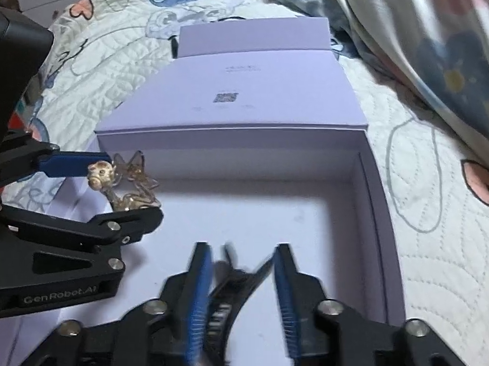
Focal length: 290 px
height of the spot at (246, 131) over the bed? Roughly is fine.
0.04 meters.
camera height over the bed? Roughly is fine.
0.18 meters.
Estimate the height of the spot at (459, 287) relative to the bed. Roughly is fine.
0.00 meters.
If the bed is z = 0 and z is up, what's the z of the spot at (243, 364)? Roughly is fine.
0.00 meters.
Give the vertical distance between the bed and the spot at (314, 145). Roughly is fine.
0.03 meters.
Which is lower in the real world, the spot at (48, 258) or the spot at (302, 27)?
The spot at (302, 27).
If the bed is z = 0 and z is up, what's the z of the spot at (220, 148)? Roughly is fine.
0.02 meters.
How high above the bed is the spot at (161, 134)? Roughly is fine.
0.04 meters.
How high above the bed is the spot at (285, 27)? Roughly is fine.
0.03 meters.
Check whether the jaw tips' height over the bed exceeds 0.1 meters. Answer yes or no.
No.
